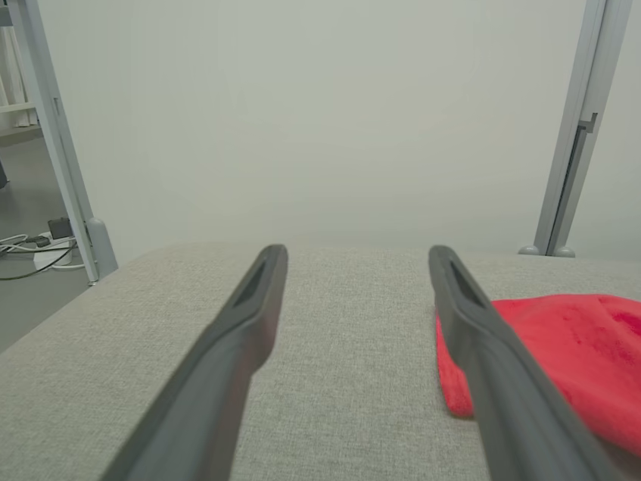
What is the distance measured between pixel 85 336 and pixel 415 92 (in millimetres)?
572

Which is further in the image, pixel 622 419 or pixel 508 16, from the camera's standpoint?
pixel 508 16

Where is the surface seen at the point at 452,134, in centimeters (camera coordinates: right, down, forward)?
(23.7, -19.0, 63.7)

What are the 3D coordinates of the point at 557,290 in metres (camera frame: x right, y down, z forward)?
(0.236, 0.051, 0.343)

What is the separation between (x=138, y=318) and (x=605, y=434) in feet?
1.207

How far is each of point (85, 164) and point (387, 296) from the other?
785mm

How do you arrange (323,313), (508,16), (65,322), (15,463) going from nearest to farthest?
1. (15,463)
2. (323,313)
3. (65,322)
4. (508,16)

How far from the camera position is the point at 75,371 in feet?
1.007

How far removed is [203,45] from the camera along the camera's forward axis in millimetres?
675

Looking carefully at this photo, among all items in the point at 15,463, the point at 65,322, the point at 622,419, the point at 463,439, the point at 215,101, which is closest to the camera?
the point at 622,419

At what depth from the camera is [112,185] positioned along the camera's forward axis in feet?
2.816

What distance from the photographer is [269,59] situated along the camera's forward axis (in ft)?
2.160

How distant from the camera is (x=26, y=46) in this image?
0.776 meters

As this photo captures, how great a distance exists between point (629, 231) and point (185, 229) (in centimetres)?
91.7

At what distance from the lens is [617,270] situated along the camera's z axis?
376 millimetres

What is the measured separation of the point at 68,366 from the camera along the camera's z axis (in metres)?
0.313

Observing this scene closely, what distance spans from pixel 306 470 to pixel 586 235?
70.3 centimetres

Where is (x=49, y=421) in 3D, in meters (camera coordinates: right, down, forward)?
(-0.179, 0.120, 0.266)

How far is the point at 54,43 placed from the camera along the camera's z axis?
74.1cm

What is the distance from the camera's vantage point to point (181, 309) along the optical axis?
367mm

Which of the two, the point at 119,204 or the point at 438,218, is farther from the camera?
the point at 119,204

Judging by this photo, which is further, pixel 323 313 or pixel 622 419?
pixel 323 313

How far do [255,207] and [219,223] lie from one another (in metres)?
0.095
